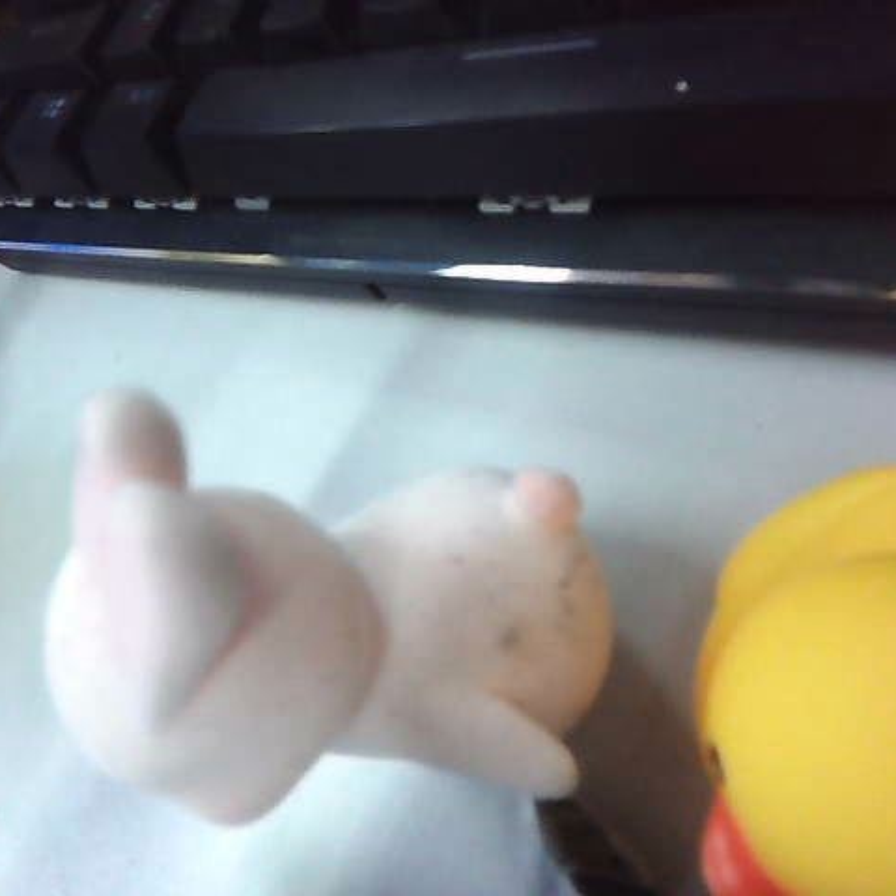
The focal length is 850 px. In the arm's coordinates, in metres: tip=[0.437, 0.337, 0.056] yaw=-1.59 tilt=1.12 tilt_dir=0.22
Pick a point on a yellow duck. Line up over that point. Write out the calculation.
Yellow duck: pixel (814, 693)
Spot straight below the gripper: (250, 775)
Error right in the image ≈ 0.056 m
Error up in the image ≈ 0.001 m
Image right, in the arm's axes = (cos(yaw), sin(yaw)) = (cos(-1.59), sin(-1.59)) = (-0.019, -1.000)
Image up, in the arm's axes = (-sin(yaw), cos(yaw)) = (1.000, -0.019)
Move = error right × image right + error up × image up = 0.056 × (-0.019, -1.000) + 0.001 × (1.000, -0.019) = (0.000, -0.056) m
Target = tip + move = (0.437, 0.337) + (0.000, -0.056) = (0.437, 0.281) m
Length of the move = √(0.000² + (-0.056)²) = 0.056 m
Lined up before the move (within 0.02 m)? 0.056 ≥ 0.02, so no
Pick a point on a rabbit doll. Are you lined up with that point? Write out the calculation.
Rabbit doll: pixel (303, 637)
Spot straight below the gripper: (250, 775)
Error right in the image ≈ 0.015 m
Error up in the image ≈ 0.009 m
Image right, in the arm's axes = (cos(yaw), sin(yaw)) = (cos(-1.59), sin(-1.59)) = (-0.019, -1.000)
Image up, in the arm's axes = (-sin(yaw), cos(yaw)) = (1.000, -0.019)
Move = error right × image right + error up × image up = 0.015 × (-0.019, -1.000) + 0.009 × (1.000, -0.019) = (0.009, -0.015) m
Target = tip + move = (0.437, 0.337) + (0.009, -0.015) = (0.446, 0.322) m
Length of the move = √(0.009² + (-0.015)²) = 0.017 m
Lined up (within 0.02 m)? 0.017 < 0.02, so yes
